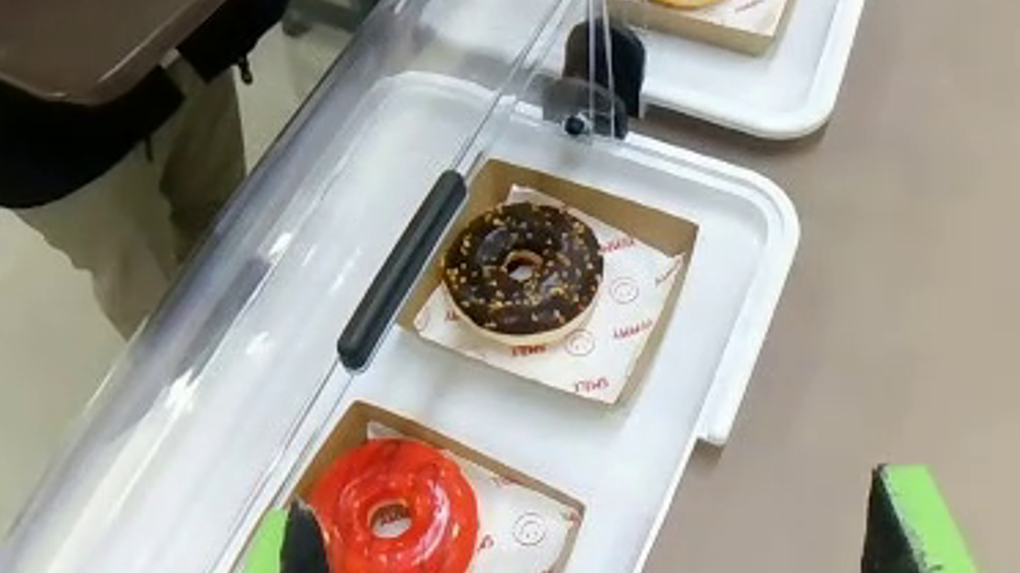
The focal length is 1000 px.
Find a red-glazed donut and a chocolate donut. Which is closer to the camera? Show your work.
Red-glazed donut: at (390, 475), depth: about 51.6 cm
Chocolate donut: at (525, 267), depth: about 60.2 cm
Compare the depths: 51.6 < 60.2
Closer to the camera: red-glazed donut
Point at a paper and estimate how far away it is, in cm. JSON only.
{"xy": [593, 363], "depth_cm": 56.8}
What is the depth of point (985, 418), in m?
0.57
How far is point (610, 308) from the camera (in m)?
0.59
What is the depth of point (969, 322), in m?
0.61
